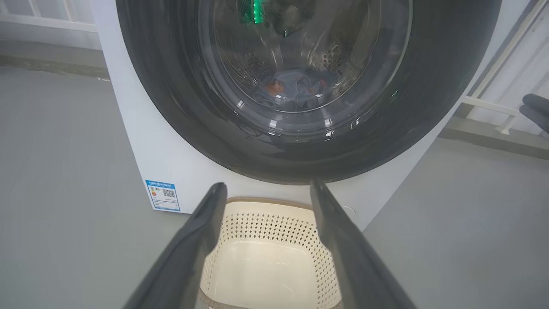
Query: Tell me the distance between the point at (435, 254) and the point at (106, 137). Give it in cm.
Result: 108.5
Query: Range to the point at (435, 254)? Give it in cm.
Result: 56.6
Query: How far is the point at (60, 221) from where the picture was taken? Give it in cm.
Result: 48.6
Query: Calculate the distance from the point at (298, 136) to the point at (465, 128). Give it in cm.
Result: 130.1
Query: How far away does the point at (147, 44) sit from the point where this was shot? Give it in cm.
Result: 26.3
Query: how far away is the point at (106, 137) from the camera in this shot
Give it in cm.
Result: 72.2
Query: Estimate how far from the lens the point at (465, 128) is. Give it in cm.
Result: 116.1
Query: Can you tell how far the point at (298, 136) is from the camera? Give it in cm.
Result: 37.6
